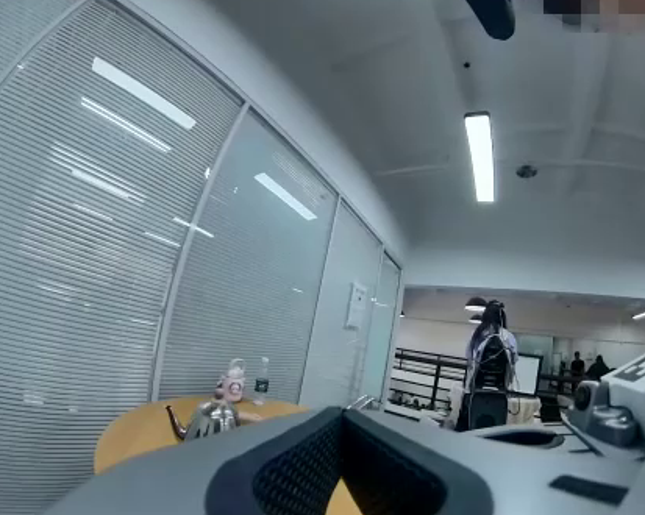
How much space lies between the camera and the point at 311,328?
1.789 meters

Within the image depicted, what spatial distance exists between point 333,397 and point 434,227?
10.658 ft

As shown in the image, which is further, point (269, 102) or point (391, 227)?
point (391, 227)

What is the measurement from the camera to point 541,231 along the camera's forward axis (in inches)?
115.17

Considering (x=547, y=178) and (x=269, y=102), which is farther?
(x=547, y=178)

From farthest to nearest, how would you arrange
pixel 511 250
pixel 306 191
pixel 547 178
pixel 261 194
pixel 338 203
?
pixel 511 250, pixel 547 178, pixel 338 203, pixel 306 191, pixel 261 194

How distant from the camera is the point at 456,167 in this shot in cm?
286.1

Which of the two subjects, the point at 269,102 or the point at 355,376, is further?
the point at 355,376

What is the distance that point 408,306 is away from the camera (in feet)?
15.645

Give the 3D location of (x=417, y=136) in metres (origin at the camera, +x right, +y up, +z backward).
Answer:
(1.137, 1.528, -2.686)

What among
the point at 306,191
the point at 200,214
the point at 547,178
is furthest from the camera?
the point at 547,178

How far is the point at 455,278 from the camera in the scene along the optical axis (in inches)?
134.73

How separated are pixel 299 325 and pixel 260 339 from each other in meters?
0.365

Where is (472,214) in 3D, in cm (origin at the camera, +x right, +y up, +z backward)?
(252.4, 80.7, -359.9)

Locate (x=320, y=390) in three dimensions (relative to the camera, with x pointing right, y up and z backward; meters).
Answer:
(-0.027, -1.168, -1.852)

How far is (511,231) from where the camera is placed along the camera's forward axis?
317.9 centimetres

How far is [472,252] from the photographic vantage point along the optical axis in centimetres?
341.4

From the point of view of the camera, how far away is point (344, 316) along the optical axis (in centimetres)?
220.4

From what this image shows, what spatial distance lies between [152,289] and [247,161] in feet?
2.880

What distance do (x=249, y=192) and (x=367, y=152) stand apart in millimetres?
1840

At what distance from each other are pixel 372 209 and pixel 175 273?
2.246m

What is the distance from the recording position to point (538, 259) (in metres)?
2.831

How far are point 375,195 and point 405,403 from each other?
345.8cm
